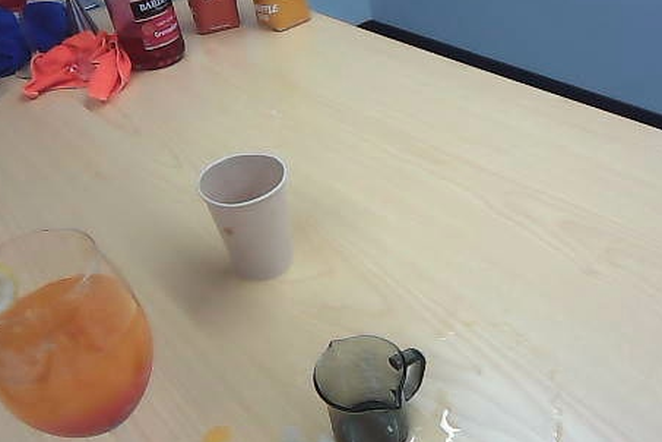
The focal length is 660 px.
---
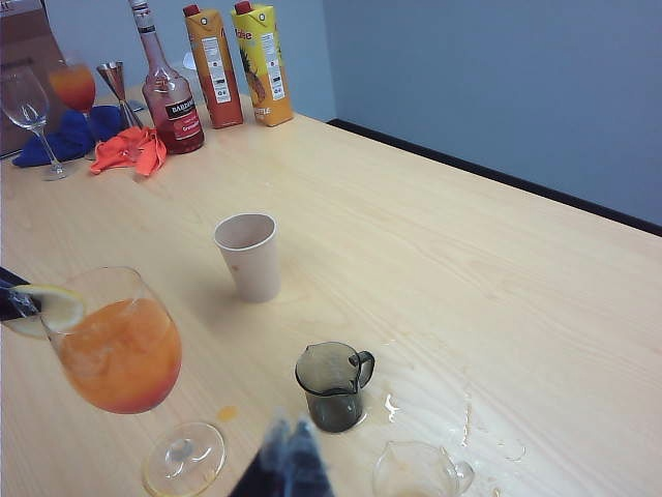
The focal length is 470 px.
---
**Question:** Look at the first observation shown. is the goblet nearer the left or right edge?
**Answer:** Left

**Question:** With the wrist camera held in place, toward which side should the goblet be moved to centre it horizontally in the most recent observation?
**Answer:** Right

